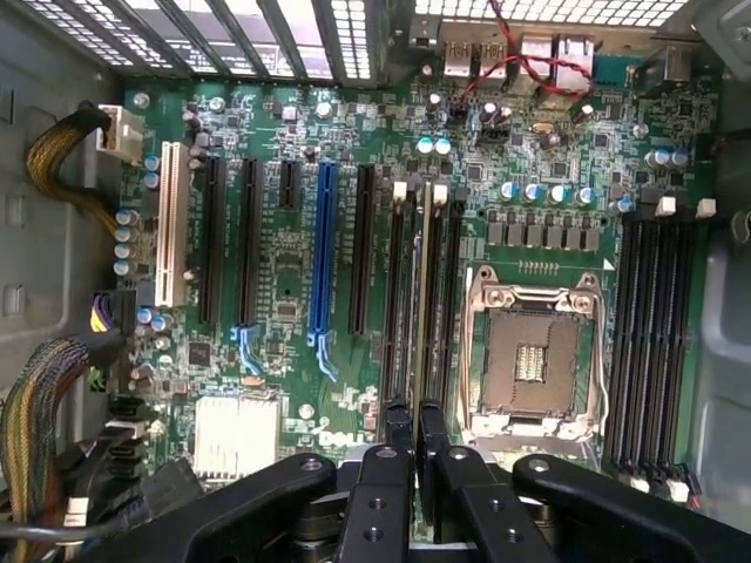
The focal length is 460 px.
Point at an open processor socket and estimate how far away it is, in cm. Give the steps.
Position in the image: (534, 352)
Endpoints: (460, 356), (604, 365)
Apparent size = √((604 − 460)² + (365 − 356)²) = 144 px
Real size ≈ 7.7 cm
Distance from the camera = focal length × real size / apparent size = 460 × 7.7 / 144 = 24.6 cm
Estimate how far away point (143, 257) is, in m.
0.25
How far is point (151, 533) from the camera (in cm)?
7.6
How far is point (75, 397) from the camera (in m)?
0.24
